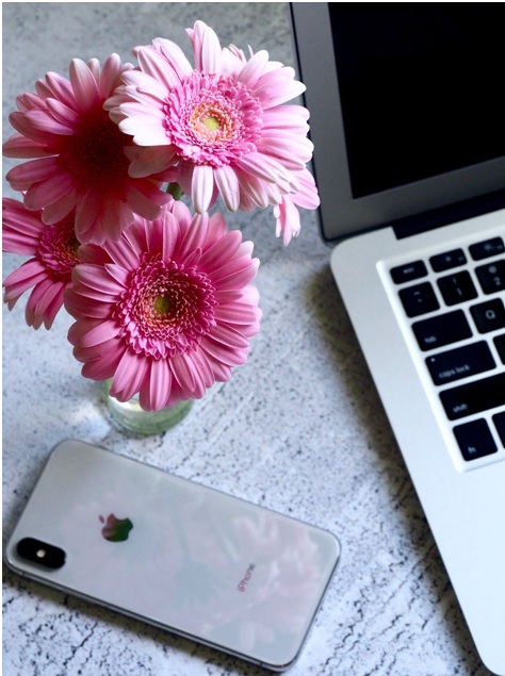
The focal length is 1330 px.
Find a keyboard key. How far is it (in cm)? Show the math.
Position in the image: (460, 363)
Edge pixels: (429, 372), (491, 355)
Size in the image = √((491 − 429)² + (372 − 355)²) = 64 px
True size ≈ 3.0 cm
Distance = focal length × true size ÷ size in the image = 1330 × 3.0 ÷ 64 = 62.3 cm
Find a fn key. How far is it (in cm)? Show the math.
Position in the image: (474, 440)
Edge pixels: (457, 425), (490, 454)
Size in the image = √((490 − 457)² + (454 − 425)²) = 44 px
True size ≈ 2.0 cm
Distance = focal length × true size ÷ size in the image = 1330 × 2.0 ÷ 44 = 60.5 cm
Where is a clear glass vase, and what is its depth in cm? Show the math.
Position in the image: (145, 417)
Edge pixels: (108, 409), (182, 418)
Size in the image = √((182 − 108)² + (418 − 409)²) = 75 px
True size ≈ 3.6 cm
Distance = focal length × true size ÷ size in the image = 1330 × 3.6 ÷ 75 = 63.8 cm
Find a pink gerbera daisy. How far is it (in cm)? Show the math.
Position in the image: (220, 126)
Edge pixels: (136, 55), (318, 198)
Size in the image = √((318 − 136)² + (198 − 55)²) = 231 px
True size ≈ 8.0 cm
Distance = focal length × true size ÷ size in the image = 1330 × 8.0 ÷ 231 = 46.1 cm
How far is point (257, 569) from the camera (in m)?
0.608
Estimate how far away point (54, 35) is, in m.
0.691
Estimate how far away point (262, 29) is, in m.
0.694
